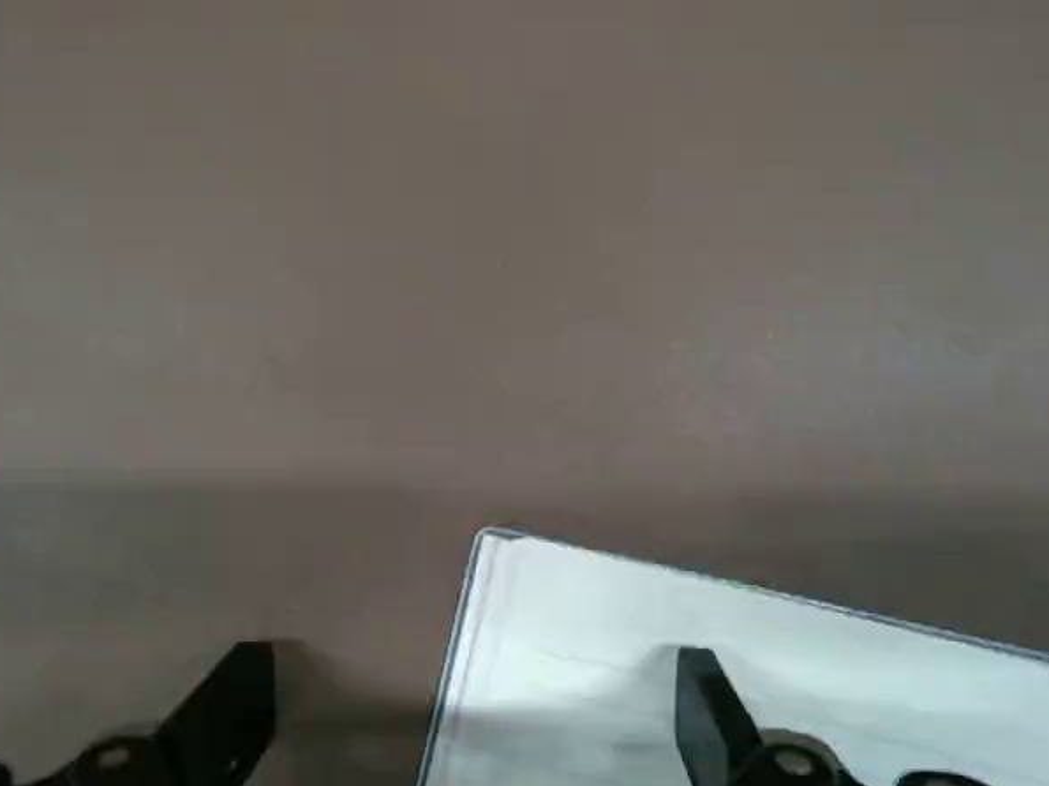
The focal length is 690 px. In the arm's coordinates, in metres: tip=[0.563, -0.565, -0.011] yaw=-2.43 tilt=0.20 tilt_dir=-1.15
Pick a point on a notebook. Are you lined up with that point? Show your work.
Notebook: pixel (552, 748)
Spot straight below the gripper: (478, 654)
Error right in the image ≈ 0.015 m
Error up in the image ≈ -0.016 m
Image right, in the arm's axes = (cos(yaw), sin(yaw)) = (cos(-2.43), sin(-2.43)) = (-0.757, -0.653)
Image up, in the arm's axes = (-sin(yaw), cos(yaw)) = (0.653, -0.757)
Move = error right · image right + error up · image up = 0.015 · (-0.757, -0.653) + (-0.016) · (0.653, -0.757) = (-0.022, 0.002) m
Goal = tip + move = (0.563, -0.565) + (-0.022, 0.002) = (0.541, -0.563) m
Length of the move = √((-0.022)² + 0.002²) = 0.022 m
Lined up (within 0.02 m)? 0.022 ≥ 0.02, so no
